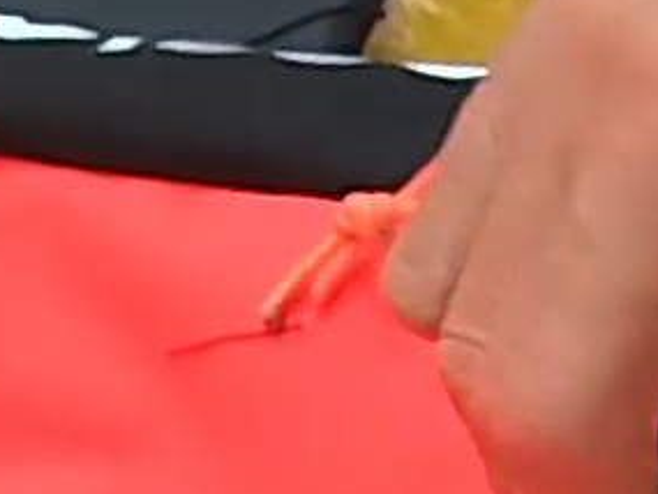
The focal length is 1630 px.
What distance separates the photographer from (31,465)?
12.98 inches

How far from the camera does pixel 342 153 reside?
1.132 feet

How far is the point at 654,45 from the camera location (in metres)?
0.196

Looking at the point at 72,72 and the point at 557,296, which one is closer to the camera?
the point at 557,296

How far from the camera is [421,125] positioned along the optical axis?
340 mm

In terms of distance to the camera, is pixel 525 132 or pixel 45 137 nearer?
pixel 525 132

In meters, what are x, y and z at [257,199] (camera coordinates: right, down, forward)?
(-0.015, -0.010, 0.346)

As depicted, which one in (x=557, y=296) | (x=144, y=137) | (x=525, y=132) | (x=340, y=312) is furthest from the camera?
(x=144, y=137)

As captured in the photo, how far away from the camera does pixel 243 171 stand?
1.146 ft

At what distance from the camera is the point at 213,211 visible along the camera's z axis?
345 millimetres

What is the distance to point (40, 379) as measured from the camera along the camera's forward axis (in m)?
0.333

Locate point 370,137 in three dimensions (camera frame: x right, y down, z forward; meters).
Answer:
(0.009, -0.023, 0.345)

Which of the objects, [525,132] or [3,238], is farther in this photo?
[3,238]

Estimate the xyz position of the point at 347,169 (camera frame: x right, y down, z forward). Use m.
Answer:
(0.004, -0.016, 0.344)

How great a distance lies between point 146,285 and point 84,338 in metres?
0.017

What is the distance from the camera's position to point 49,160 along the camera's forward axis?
356 millimetres

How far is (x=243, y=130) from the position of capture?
1.156ft

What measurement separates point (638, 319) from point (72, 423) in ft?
0.541

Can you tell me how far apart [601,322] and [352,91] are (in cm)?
17.0

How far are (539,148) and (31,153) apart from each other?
6.70 inches

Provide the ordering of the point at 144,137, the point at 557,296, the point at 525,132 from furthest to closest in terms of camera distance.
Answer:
the point at 144,137, the point at 525,132, the point at 557,296

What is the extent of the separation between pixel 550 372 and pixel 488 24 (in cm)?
61.0
